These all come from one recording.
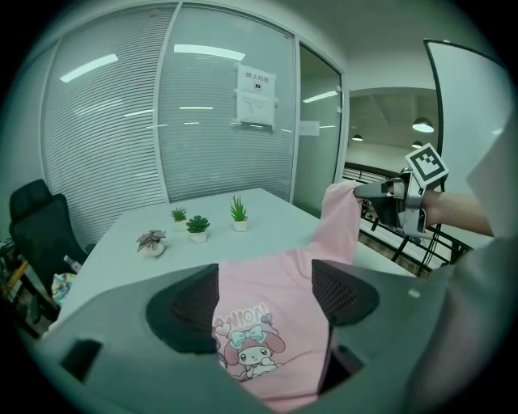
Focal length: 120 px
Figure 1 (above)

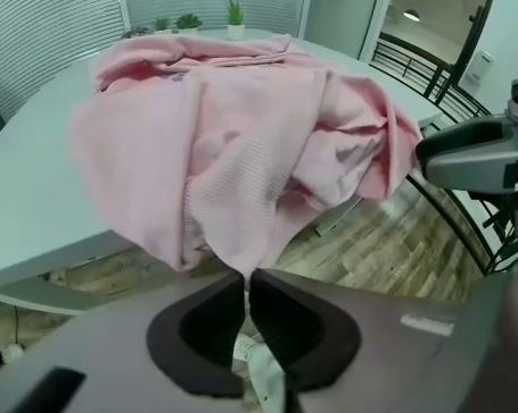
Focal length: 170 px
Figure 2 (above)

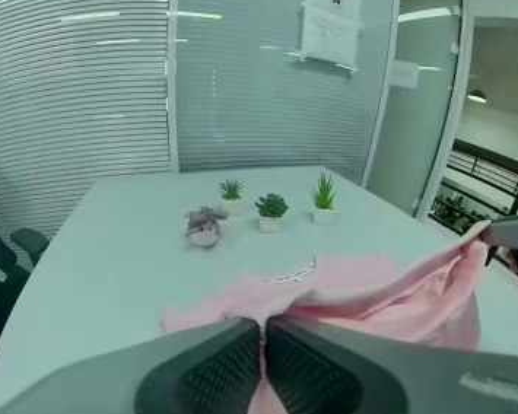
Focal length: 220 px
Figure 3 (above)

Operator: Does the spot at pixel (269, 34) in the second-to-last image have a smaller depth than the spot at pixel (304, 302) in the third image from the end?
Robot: no
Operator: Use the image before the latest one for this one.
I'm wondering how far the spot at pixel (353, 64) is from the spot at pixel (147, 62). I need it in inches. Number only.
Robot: 19.6
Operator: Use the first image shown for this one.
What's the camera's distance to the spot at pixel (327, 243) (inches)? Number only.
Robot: 11.6
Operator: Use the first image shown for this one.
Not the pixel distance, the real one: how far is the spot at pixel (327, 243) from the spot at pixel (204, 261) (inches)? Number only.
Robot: 13.4
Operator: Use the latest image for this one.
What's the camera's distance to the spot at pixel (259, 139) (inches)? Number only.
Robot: 38.1
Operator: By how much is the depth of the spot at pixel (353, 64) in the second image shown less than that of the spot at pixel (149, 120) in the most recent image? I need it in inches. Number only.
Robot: 16.4
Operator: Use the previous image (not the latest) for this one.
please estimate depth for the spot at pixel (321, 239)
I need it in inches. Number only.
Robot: 36.1
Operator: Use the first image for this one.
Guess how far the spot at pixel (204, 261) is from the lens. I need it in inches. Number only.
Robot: 12.1
